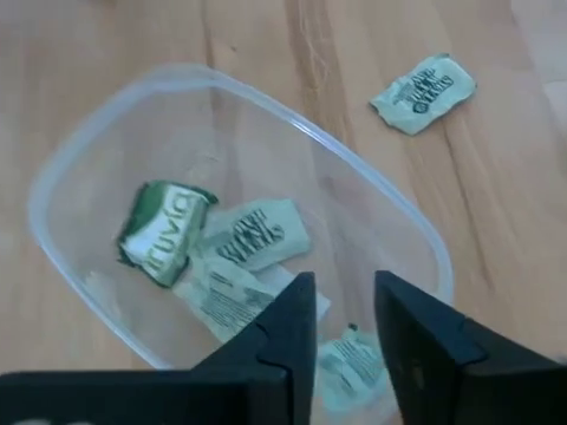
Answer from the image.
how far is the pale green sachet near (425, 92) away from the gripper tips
I'd put it at 14cm.

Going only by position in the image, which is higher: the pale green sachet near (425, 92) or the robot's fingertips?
The pale green sachet near (425, 92) is higher in the image.

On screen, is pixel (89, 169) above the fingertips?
Yes.

